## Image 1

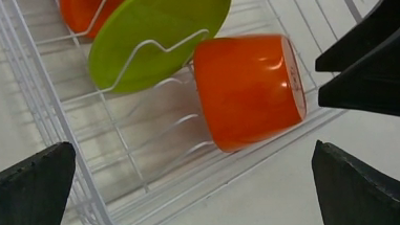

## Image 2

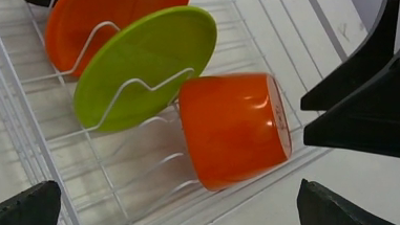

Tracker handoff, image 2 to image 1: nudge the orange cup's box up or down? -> up
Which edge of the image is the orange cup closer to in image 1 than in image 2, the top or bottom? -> top
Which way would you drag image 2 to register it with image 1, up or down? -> up
